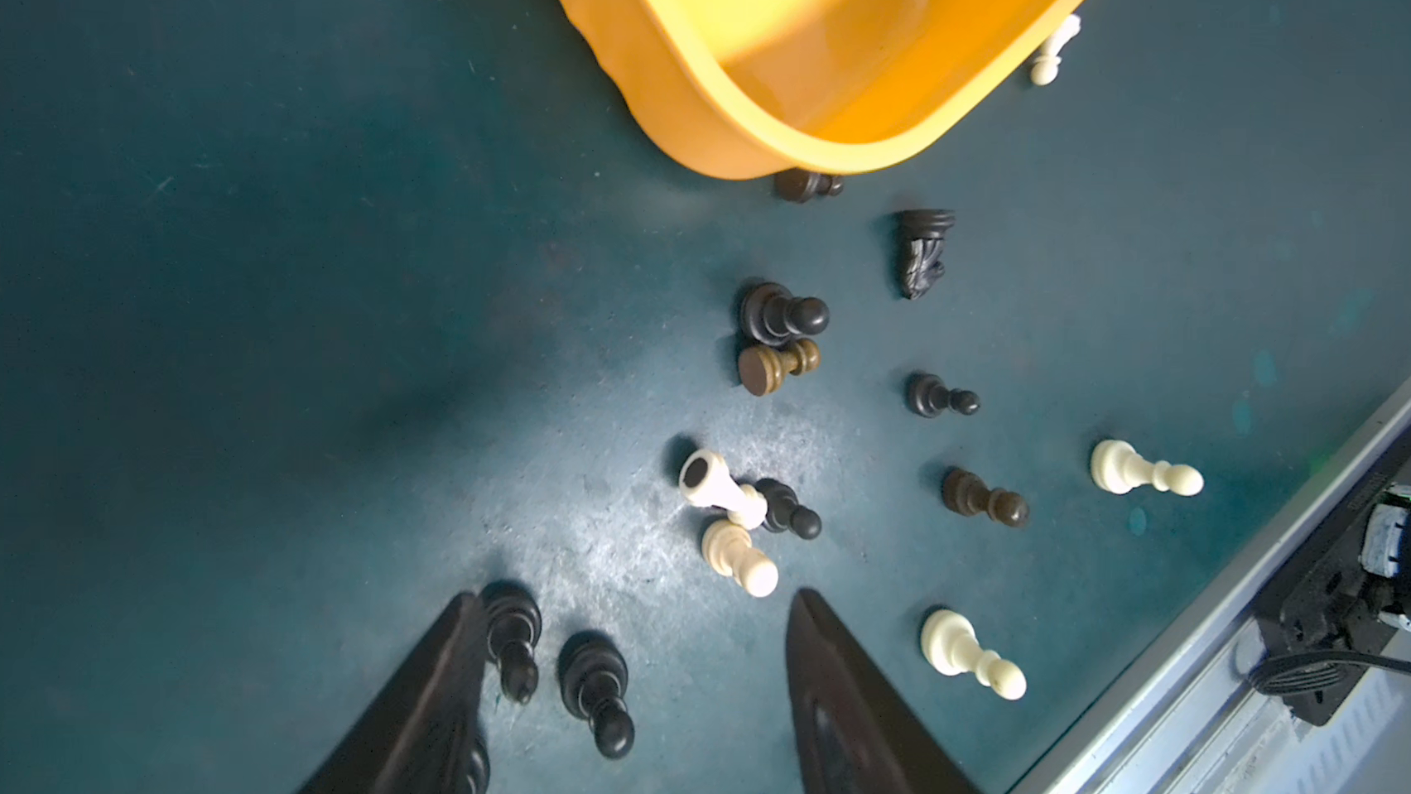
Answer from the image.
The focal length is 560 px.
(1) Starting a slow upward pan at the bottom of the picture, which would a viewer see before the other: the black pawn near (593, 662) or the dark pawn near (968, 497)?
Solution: The black pawn.
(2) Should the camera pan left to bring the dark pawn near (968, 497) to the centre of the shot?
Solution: No.
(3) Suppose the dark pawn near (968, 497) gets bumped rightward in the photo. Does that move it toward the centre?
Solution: No.
